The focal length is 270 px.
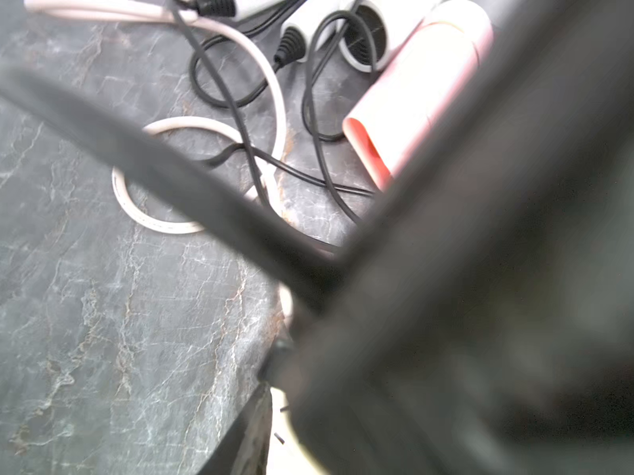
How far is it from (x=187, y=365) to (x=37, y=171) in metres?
0.165

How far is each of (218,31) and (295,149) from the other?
0.402 feet

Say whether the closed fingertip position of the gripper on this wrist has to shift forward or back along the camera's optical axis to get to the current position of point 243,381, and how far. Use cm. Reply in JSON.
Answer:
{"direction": "forward", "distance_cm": 7.6}

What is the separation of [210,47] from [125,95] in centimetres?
8.4

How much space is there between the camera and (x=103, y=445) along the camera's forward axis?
150mm

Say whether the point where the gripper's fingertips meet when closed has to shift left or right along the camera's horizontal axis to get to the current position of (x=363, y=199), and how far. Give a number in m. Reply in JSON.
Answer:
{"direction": "right", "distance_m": 0.038}

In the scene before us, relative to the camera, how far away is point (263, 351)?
17.8 cm

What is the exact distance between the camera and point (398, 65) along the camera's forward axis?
0.204m

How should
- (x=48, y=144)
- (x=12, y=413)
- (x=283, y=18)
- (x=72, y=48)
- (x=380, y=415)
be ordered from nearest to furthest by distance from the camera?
(x=380, y=415), (x=12, y=413), (x=48, y=144), (x=72, y=48), (x=283, y=18)

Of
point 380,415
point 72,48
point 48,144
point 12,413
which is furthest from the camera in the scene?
point 72,48

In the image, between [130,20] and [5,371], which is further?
[130,20]

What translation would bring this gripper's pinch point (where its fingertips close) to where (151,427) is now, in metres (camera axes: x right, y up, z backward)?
(-0.098, -0.053, -0.062)

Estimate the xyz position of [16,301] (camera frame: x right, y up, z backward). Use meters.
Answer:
(-0.182, -0.036, -0.164)

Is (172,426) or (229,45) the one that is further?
(229,45)

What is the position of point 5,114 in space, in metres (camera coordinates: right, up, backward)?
(-0.225, 0.083, -0.198)

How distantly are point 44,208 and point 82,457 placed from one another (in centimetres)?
14.6

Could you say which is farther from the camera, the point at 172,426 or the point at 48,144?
the point at 48,144

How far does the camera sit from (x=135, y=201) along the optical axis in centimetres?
19.4

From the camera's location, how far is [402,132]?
0.194 metres

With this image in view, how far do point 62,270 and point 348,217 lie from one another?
0.649 ft

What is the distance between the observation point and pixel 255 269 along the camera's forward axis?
0.194 meters

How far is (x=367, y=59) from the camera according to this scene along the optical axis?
0.254 meters

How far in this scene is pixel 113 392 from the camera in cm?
15.8

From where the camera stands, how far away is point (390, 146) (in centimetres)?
19.4

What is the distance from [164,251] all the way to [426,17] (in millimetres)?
282

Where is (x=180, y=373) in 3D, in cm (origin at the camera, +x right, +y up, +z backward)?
(-8.4, -7.9, -16.7)

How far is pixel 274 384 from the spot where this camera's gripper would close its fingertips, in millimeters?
75
